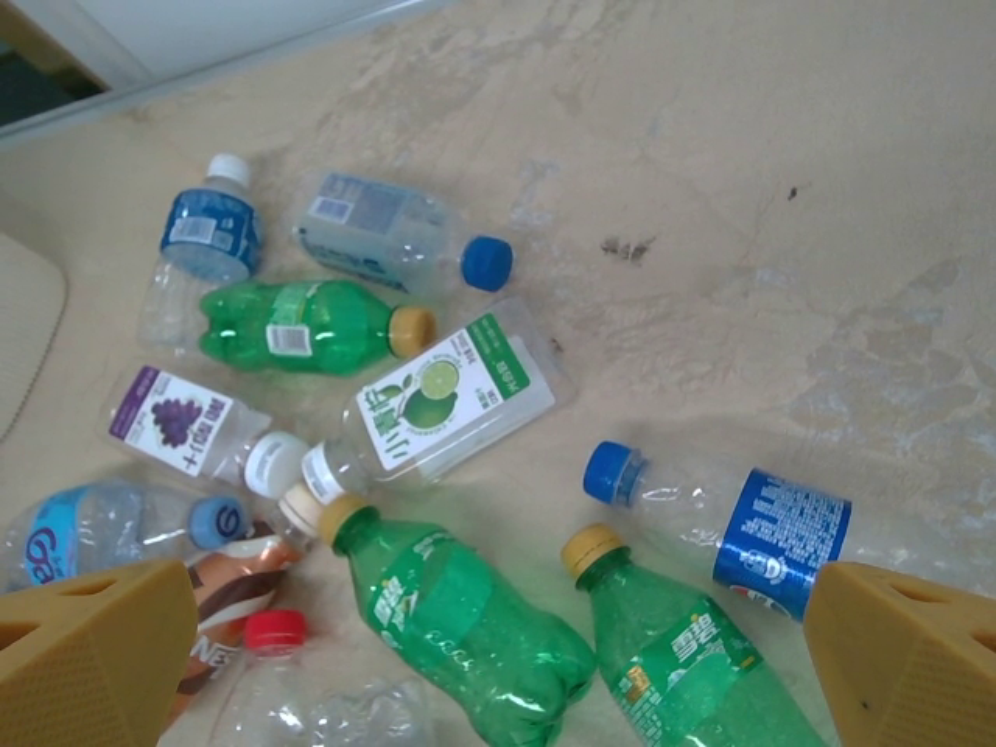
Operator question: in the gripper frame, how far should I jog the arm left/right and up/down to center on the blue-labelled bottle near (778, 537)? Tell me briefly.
Shift 11.2 centimeters to the right and 9.8 centimeters down.

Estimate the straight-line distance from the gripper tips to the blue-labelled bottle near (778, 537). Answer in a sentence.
The gap from the gripper tips to the blue-labelled bottle near (778, 537) is around 19.2 centimeters.

